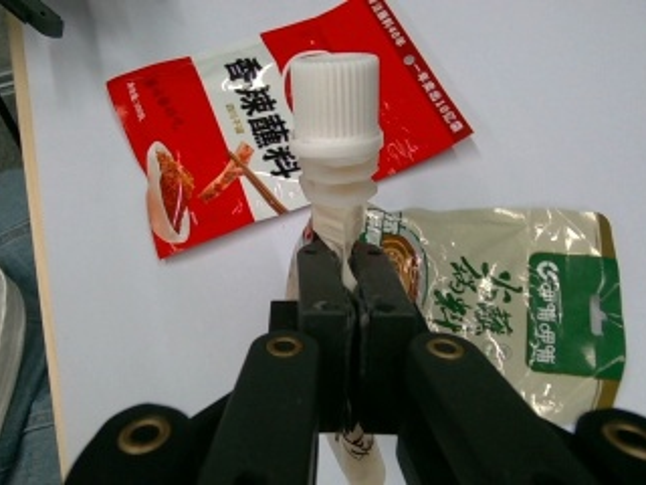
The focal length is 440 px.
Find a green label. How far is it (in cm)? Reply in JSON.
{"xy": [576, 328], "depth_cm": 25.5}
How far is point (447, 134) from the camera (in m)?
0.30
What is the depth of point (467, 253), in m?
0.27
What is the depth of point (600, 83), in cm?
33.0
